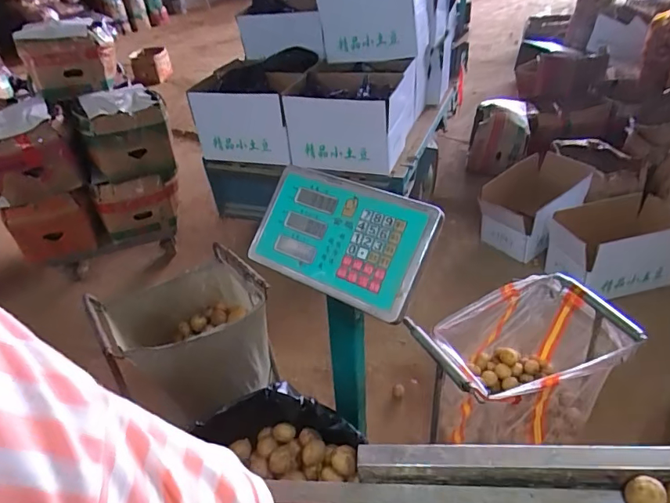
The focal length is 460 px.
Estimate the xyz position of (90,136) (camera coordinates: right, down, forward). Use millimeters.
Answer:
(-963, -451, 1784)

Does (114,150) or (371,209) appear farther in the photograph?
(114,150)

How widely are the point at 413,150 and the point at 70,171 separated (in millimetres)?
1336

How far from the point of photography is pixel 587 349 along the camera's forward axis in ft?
2.941

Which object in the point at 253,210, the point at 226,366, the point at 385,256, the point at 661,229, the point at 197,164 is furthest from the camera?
the point at 197,164

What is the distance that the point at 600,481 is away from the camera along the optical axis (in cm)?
48.7

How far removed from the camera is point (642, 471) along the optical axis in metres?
0.480

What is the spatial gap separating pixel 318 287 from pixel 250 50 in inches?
73.36

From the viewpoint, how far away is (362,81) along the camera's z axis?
1.638m

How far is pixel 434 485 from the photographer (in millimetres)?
503

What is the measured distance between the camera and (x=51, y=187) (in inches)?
69.11

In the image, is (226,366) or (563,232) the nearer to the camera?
(226,366)

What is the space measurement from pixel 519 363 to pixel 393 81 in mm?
1039

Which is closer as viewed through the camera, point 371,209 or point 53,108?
point 371,209

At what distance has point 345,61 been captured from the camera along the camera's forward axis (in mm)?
2037

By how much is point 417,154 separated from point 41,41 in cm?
155.6

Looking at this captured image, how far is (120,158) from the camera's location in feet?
5.955

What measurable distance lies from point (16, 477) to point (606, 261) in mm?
1802

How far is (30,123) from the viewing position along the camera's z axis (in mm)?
1692

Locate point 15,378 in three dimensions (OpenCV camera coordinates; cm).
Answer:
(-11.6, 4.6, 16.4)

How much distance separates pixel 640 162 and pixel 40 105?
248.4 centimetres

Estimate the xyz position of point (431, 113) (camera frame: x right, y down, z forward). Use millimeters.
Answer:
(415, -596, 2011)

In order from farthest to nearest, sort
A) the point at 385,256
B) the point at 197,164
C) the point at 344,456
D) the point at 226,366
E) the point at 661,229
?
the point at 197,164
the point at 661,229
the point at 226,366
the point at 344,456
the point at 385,256
